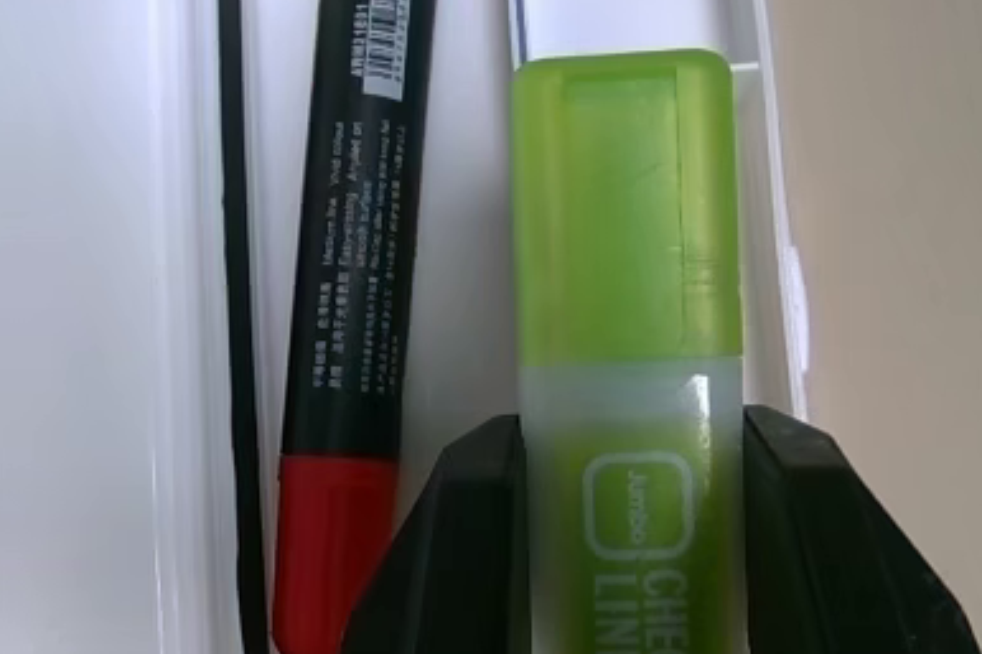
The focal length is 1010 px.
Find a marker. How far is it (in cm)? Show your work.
Pixel: (347, 281)
Opposite edges: (295, 266), (414, 276)
Size in the image = sqrt((414 - 295)^2 + (276 - 266)^2) = 119 px
True size: about 1.8 cm
Depth = focal length * true size / size in the image = 1010 * 1.8 / 119 = 15.3 cm
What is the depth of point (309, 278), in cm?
15.1
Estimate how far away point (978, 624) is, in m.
0.155
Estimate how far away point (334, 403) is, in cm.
14.7
